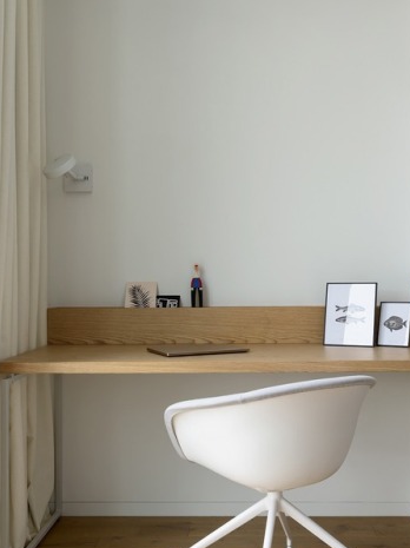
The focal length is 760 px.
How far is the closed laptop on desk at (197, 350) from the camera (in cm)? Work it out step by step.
Opposite edges: (149, 352), (248, 348)
Physical size ≈ 33.6 cm
Apparent size = √((248 − 149)² + (352 − 348)²) = 99 px
Distance from the camera = focal length × physical size ÷ apparent size = 760 × 33.6 ÷ 99 = 257.9 cm
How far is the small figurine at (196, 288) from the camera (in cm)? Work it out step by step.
Opposite edges: (196, 264), (196, 307)
Physical size ≈ 16.9 cm
Apparent size = 307 − 264 = 43 px
Distance from the camera = focal length × physical size ÷ apparent size = 760 × 16.9 ÷ 43 = 298.7 cm
